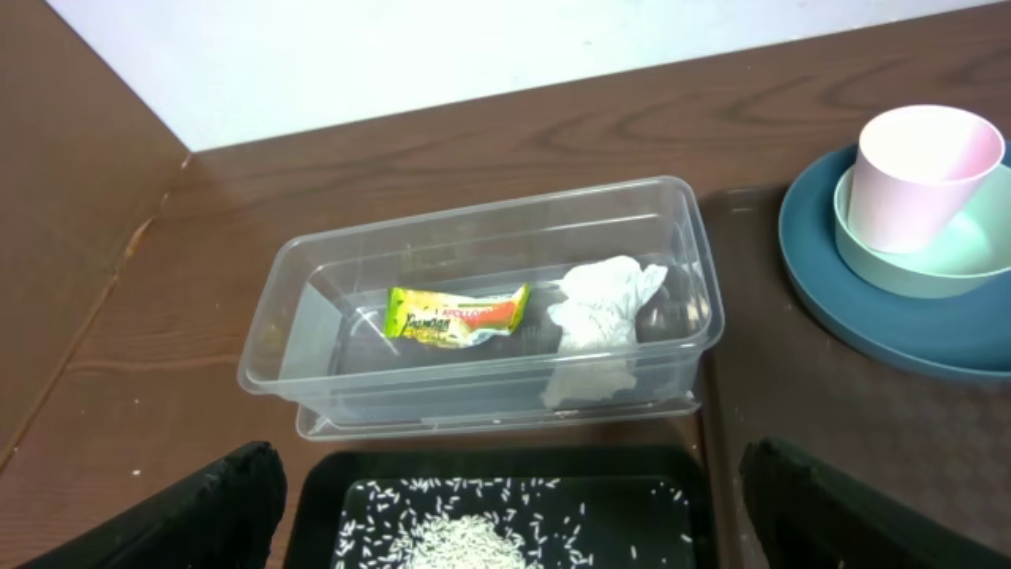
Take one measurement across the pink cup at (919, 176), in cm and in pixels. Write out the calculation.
Actual size ≈ 7.7 cm
Edge pixels: (863, 128), (958, 209)
Size in the image = √((958 - 863)² + (209 - 128)²) = 125 px
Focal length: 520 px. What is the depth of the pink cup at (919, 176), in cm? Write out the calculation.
Distance = focal length × actual size / size in the image = 520 × 7.7 / 125 = 32.0 cm
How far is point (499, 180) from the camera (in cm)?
54.3
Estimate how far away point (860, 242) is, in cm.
35.3
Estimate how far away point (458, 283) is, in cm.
44.7
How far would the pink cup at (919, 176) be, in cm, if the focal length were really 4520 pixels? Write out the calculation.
Distance = focal length × actual size / size in the image = 4520 × 7.7 / 125 = 278.4 cm
